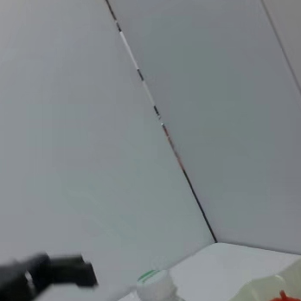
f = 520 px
depth to pixel [184, 169]: 1035 millimetres
pixel [279, 27] distance from viewpoint: 642 millimetres
closest between pixel [266, 25] and pixel [215, 57]: pixel [266, 25]
